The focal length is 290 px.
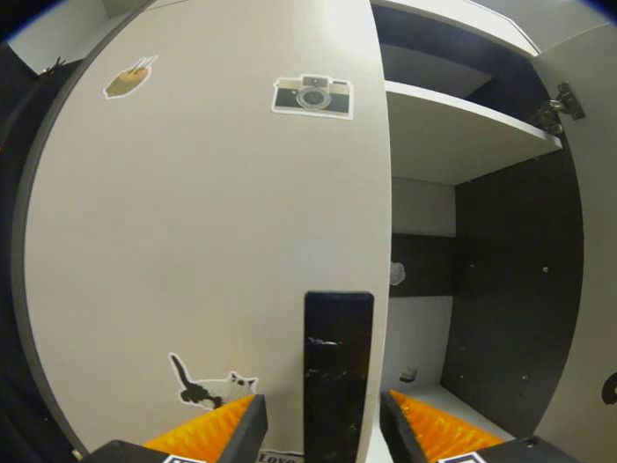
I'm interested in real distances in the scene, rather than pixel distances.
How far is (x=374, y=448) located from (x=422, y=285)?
0.302 meters

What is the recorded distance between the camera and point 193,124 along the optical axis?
0.145m

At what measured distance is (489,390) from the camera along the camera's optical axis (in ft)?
0.938

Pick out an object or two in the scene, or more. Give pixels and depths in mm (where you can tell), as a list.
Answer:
- white shelf (454, 133): 255 mm
- shoe cabinet (463, 14)
- cat sticker (209, 386): 128 mm
- black handle (336, 384): 102 mm

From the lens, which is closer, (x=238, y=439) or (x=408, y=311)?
(x=238, y=439)

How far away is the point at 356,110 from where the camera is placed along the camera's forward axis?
155mm

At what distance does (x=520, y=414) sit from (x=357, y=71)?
0.453m

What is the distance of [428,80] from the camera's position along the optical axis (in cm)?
35.0

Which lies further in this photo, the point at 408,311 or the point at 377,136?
the point at 408,311

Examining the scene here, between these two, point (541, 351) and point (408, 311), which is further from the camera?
point (408, 311)

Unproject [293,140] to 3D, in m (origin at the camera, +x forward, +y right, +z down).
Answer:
(0.148, -0.009, -0.057)

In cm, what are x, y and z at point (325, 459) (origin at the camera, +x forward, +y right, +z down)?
(9.9, 0.7, 13.2)

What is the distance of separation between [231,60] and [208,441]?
239mm

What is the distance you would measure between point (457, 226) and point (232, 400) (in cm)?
45.7

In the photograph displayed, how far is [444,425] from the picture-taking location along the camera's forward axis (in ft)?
0.262

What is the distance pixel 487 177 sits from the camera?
1.186ft

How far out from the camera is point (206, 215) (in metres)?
0.139

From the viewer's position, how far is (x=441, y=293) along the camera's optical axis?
1.434 feet
